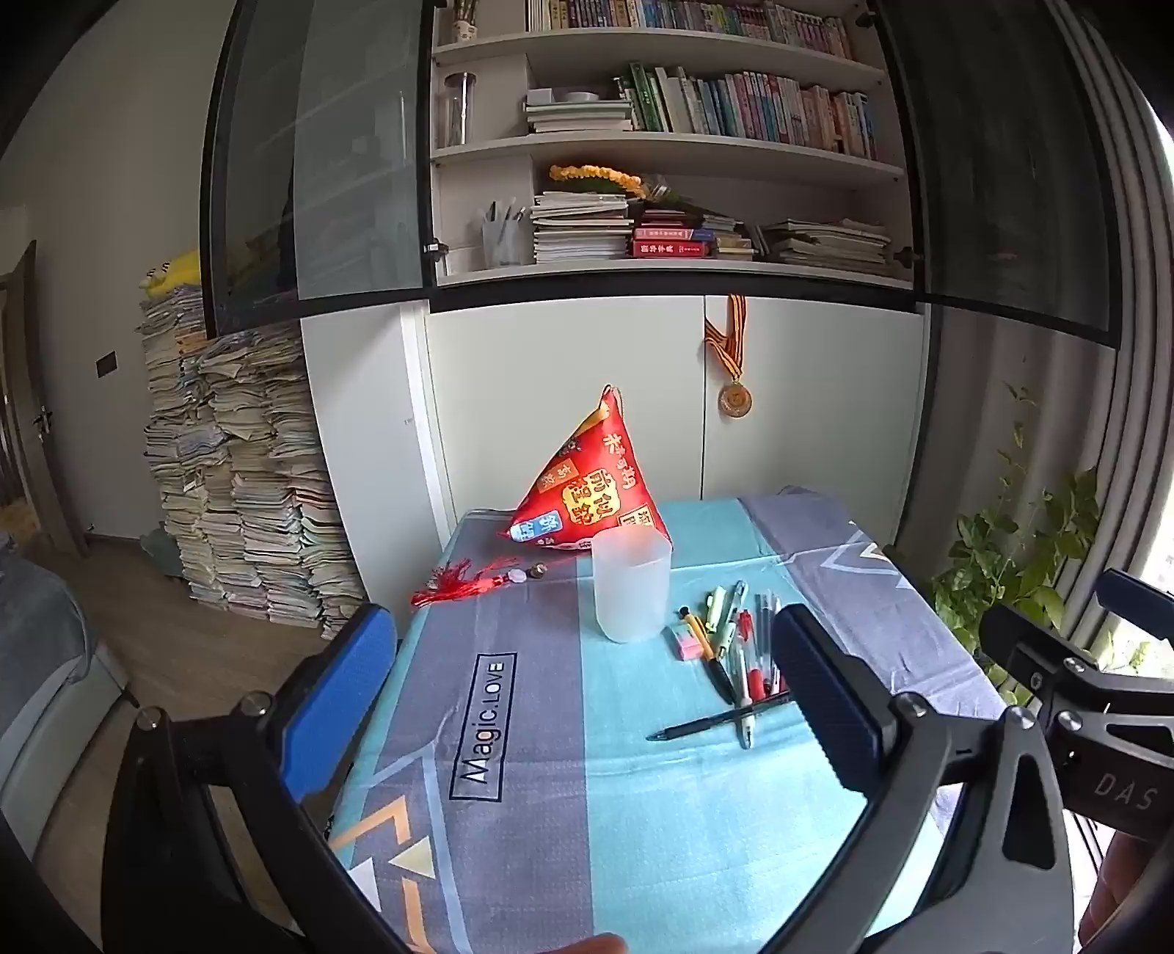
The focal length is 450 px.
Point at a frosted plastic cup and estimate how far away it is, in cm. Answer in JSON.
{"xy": [625, 607], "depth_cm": 40.2}
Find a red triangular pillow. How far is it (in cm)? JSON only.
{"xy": [588, 488], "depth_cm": 51.0}
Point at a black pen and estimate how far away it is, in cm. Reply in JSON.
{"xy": [695, 726], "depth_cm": 31.2}
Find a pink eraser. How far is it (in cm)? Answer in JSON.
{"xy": [687, 643], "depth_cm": 39.8}
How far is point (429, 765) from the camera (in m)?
0.283
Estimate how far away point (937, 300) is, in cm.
67.0
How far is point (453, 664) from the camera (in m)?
0.392
